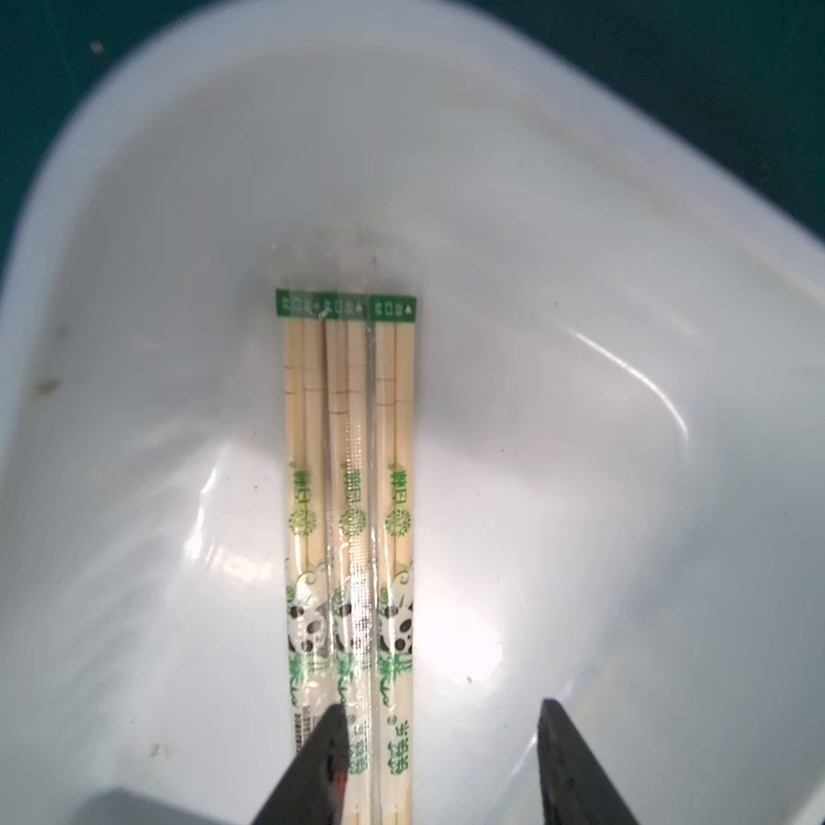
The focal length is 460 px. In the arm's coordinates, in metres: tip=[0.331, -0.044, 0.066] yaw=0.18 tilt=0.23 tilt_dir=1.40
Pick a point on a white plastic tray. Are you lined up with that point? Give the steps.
White plastic tray: at (706, 513)
Where the gripper would land: (431, 563)
Offset right in the picture: about 0.086 m
Offset up in the picture: about 0.013 m
Picture right, in the arm's axes = (cos(yaw), sin(yaw)) = (cos(0.18), sin(0.18)) = (0.984, 0.179)
Picture up, in the arm's axes = (-sin(yaw), cos(yaw)) = (-0.179, 0.984)
Move = offset right * picture right + offset up * picture up = 0.086 * (0.984, 0.179) + 0.013 * (-0.179, 0.984) = (0.082, 0.028) m
Goal = tip + move = (0.331, -0.044) + (0.082, 0.028) = (0.413, -0.016) m
Length of the move = sqrt(0.082^2 + 0.028^2) = 0.087 m
Lined up (within 0.02 m)? 0.087 >= 0.02, so no
